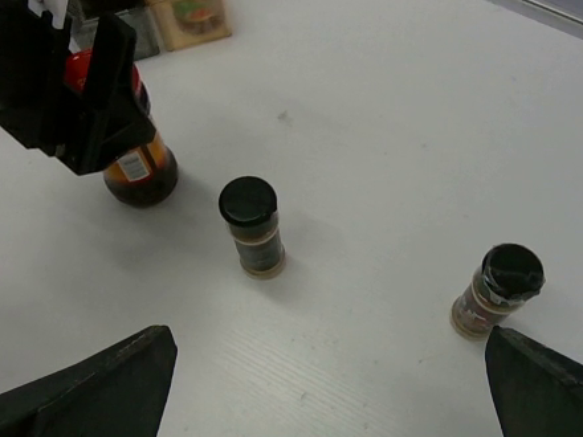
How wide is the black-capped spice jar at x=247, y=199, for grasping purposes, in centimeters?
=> It's about 3.4 centimeters across.
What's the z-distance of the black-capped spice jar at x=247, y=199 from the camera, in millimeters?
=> Roughly 364 millimeters.
